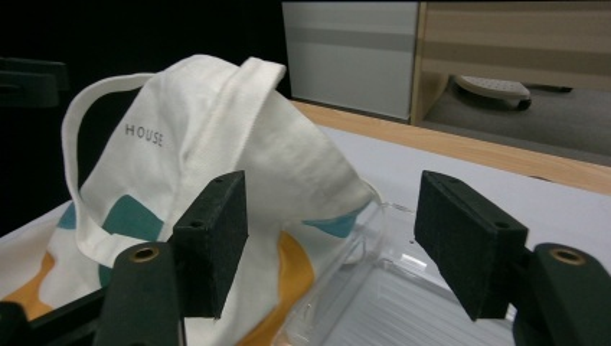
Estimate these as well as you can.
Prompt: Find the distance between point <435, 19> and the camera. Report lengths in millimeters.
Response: About 1270 mm from the camera.

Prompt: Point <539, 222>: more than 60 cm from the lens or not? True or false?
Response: False.

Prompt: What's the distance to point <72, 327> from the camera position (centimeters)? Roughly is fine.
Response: 6 cm from the camera.

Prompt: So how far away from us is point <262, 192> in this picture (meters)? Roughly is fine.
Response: 0.19 m.

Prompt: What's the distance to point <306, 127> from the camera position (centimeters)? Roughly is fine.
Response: Point <306, 127> sits about 19 cm away.

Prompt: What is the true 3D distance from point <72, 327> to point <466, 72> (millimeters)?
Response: ~1521 mm

